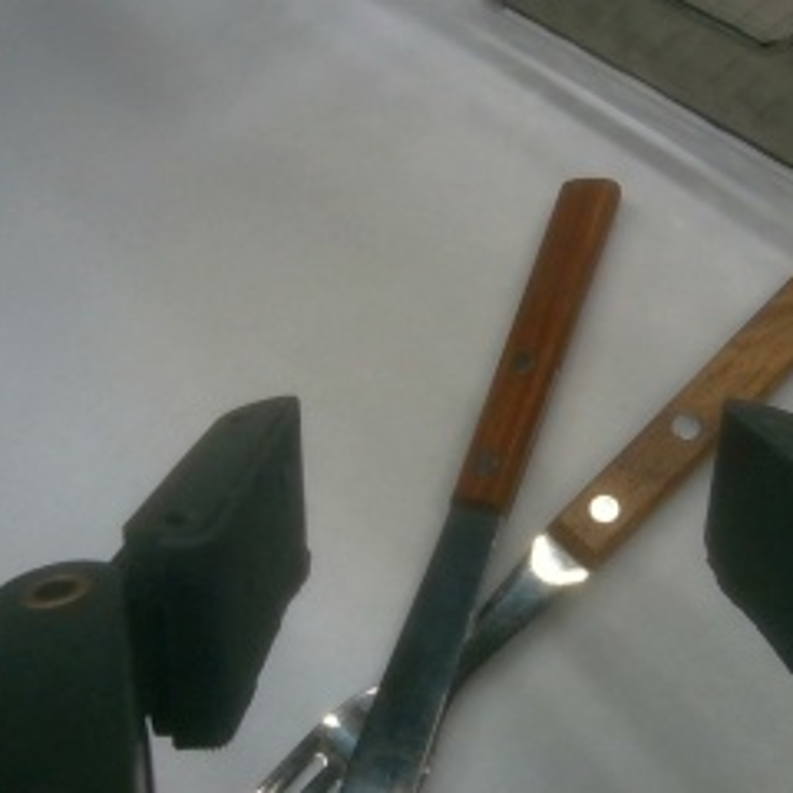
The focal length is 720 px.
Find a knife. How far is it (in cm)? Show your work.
Position in the image: (414, 685)
Opposite edges: (459, 479), (512, 498)
Size in the image = sqrt((512 - 459)^2 + (498 - 479)^2) = 56 px
True size ≈ 1.2 cm
Depth = focal length * true size / size in the image = 720 * 1.2 / 56 = 15.4 cm
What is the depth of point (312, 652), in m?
0.155
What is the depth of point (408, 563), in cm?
16.2
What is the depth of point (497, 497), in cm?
15.5
